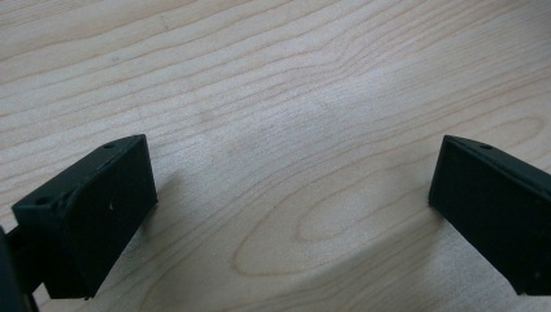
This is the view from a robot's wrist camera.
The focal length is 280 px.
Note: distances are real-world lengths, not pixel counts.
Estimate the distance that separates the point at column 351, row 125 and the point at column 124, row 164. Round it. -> Around 4 in
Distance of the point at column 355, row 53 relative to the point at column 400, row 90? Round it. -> Around 1 in
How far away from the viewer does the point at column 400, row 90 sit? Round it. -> Around 5 in
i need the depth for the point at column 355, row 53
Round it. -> Around 5 in
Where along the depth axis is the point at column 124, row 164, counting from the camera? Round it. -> Around 3 in
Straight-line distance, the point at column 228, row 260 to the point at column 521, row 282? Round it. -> Around 3 in
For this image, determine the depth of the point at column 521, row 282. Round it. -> Around 3 in
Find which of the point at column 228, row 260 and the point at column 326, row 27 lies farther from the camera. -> The point at column 326, row 27
